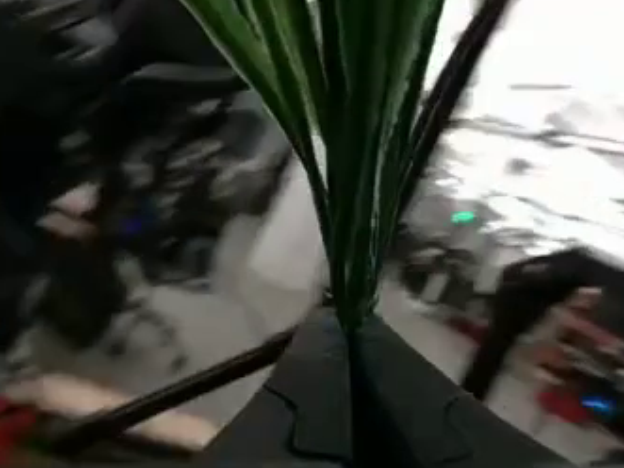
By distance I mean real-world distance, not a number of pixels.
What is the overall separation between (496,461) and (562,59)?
3.823 metres

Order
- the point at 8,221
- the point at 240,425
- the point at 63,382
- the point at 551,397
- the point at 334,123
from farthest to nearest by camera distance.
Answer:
the point at 551,397 → the point at 63,382 → the point at 8,221 → the point at 334,123 → the point at 240,425

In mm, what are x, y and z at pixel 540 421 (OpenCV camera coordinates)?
(1608, 1324, 4330)

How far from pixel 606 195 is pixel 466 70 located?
11.454ft

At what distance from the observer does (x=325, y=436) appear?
0.210 ft

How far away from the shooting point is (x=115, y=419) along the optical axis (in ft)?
2.214

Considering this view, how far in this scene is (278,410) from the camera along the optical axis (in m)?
0.070

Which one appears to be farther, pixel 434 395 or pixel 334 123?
pixel 334 123

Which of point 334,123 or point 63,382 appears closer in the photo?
point 334,123

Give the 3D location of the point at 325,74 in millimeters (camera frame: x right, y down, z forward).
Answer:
(2, -25, 96)

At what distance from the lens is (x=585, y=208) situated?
383.3 cm

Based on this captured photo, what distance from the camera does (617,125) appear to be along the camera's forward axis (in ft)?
11.854

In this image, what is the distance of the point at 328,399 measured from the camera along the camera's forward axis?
0.073 m

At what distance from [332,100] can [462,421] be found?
5.1 cm

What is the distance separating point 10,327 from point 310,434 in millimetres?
636

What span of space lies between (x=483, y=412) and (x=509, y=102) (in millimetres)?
3959

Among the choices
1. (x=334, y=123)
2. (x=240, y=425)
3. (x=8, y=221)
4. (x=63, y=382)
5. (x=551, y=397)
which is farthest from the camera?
(x=551, y=397)

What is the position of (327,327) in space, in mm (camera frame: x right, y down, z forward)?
(2, 15, 99)

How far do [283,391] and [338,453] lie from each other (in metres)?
0.015

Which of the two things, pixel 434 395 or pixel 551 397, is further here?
pixel 551 397

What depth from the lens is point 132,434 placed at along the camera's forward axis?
2.439 ft

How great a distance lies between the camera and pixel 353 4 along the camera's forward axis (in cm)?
8.8

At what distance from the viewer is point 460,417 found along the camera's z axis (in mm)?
69
